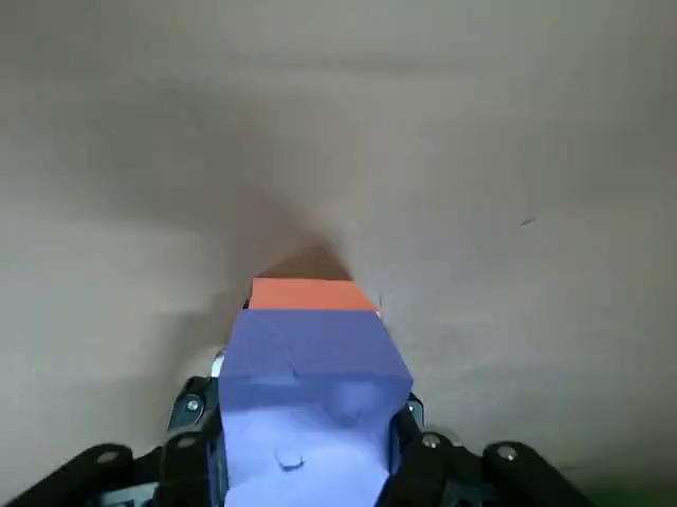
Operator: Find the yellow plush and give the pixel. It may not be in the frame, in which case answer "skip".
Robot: skip
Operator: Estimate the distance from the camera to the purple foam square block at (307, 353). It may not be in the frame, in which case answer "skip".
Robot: It's 136 mm away.
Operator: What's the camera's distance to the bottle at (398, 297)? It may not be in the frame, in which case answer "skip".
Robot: skip
